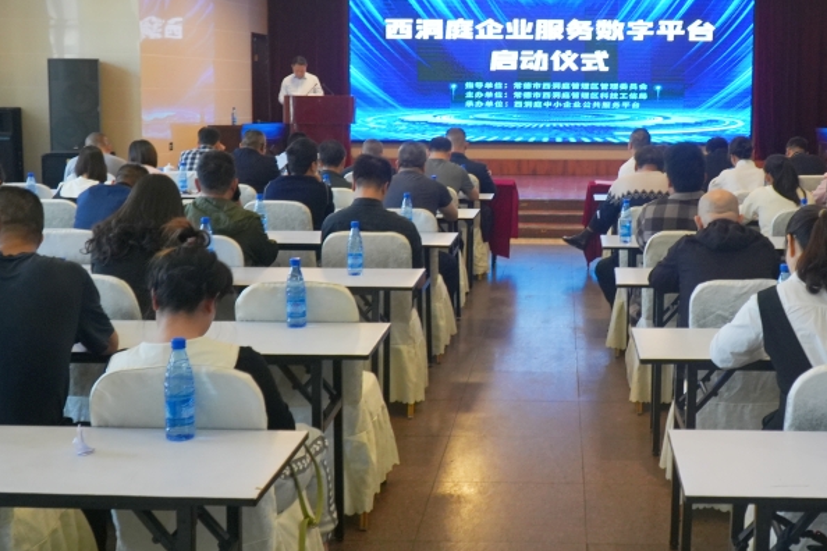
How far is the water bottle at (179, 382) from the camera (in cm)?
239.1
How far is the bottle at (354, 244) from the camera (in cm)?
456.5
